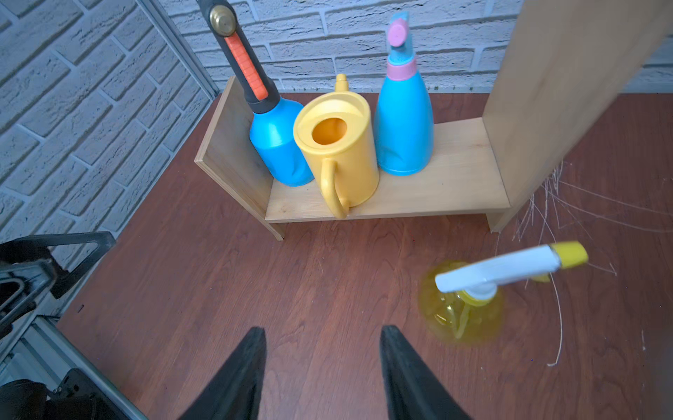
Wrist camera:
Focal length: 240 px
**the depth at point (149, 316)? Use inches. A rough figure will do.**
18in

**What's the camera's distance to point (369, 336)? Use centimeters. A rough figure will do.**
34cm

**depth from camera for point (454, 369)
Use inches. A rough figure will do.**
12in

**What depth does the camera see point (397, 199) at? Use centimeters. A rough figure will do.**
34cm

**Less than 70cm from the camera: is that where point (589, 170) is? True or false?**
true

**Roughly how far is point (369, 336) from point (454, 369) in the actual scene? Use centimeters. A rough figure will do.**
11cm

